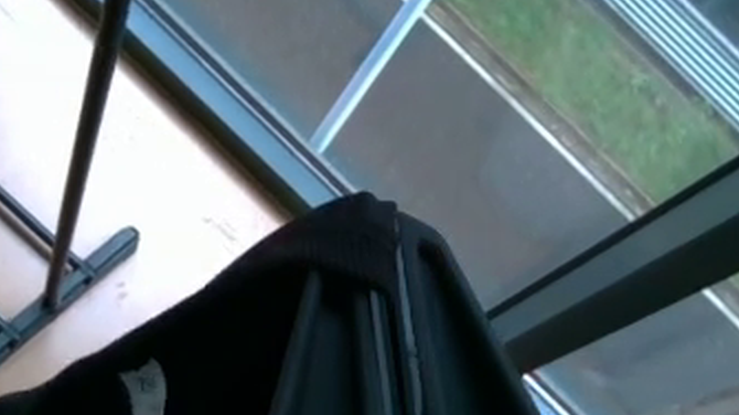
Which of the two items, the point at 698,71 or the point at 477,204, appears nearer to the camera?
the point at 698,71

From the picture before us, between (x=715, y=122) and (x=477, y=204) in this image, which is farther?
(x=477, y=204)

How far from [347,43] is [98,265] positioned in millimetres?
563

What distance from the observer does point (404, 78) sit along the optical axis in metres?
1.218

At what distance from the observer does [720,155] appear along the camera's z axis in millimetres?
995

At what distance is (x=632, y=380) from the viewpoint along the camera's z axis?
119.9 centimetres

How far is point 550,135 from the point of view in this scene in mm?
1124

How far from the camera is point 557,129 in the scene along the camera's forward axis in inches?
43.78

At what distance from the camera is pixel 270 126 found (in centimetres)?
140.4

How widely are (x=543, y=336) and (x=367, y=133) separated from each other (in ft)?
1.587

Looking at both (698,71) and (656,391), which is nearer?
(698,71)

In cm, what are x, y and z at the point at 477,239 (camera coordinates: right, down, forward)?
(19.7, 6.1, 132.9)

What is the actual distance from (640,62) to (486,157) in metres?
0.302

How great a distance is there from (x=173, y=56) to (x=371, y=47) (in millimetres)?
418

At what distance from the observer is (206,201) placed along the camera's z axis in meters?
1.340

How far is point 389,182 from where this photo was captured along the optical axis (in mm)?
1371

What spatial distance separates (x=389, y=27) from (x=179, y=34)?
0.468 metres

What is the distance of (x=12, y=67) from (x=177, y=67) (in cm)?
29.7

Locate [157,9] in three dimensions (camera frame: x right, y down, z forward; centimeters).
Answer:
(-41.5, -38.4, 140.6)

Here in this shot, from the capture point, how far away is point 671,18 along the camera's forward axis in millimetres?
932

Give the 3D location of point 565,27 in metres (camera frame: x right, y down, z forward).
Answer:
(0.265, -0.243, 1.013)
